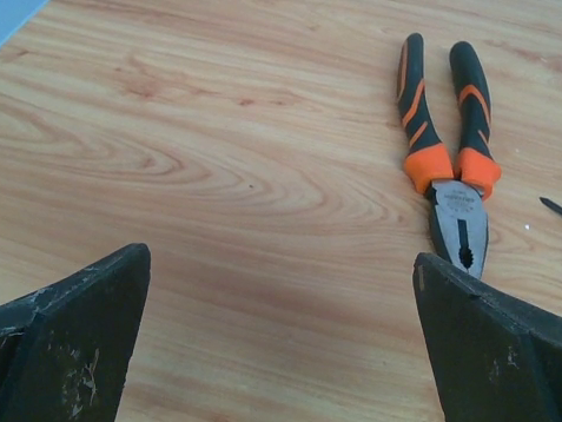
I need to line up with the pliers near <456, 191>. How far sideways?
0.095 metres to the right.
Tell me the along-axis distance from the gripper's tips to the pliers near <456, 191>.
The pliers near <456, 191>: 0.087 metres.
